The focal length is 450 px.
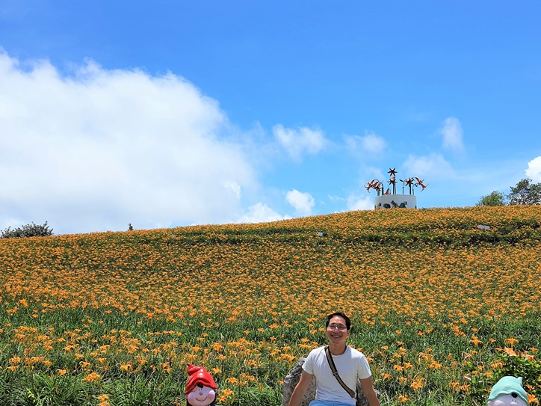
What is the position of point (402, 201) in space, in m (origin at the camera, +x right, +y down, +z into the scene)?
(10.90, -0.06, 37.38)

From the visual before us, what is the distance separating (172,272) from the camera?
15.4m

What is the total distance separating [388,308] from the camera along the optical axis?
9739mm

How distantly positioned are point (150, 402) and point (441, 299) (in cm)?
800

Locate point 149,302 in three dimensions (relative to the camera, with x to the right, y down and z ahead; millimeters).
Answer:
(-2723, 2261, 10177)

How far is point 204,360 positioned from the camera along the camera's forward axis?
6.21m

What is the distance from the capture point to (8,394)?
508 cm

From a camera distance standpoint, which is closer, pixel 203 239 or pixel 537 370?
pixel 537 370

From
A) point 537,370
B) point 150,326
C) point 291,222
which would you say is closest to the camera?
point 537,370

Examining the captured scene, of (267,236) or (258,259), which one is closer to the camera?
(258,259)

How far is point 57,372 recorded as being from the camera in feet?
17.5

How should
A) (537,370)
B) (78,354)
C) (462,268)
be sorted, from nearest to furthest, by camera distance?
(537,370), (78,354), (462,268)

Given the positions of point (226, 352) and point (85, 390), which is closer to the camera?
point (85, 390)

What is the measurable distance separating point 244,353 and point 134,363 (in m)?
1.56

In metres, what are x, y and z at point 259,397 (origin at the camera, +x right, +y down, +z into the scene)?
(-0.12, 2.20, 5.00)

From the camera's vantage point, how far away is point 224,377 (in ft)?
19.1

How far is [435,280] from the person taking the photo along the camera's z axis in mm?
13016

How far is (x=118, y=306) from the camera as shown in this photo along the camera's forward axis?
9.37 meters

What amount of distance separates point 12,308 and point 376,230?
16.5 meters

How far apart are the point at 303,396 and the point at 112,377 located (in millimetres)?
2977

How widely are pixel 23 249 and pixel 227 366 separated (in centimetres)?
1489

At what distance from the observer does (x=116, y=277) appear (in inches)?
559

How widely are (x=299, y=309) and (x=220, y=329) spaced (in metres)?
2.17
